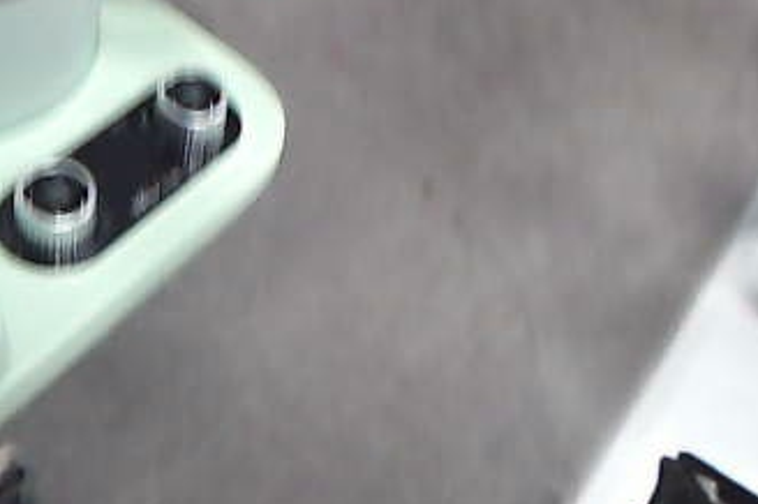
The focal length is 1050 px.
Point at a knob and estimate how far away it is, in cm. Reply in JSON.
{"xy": [56, 202], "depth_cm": 43.3}
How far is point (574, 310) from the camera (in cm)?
55.5
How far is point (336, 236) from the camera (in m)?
0.546
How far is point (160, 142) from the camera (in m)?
0.479
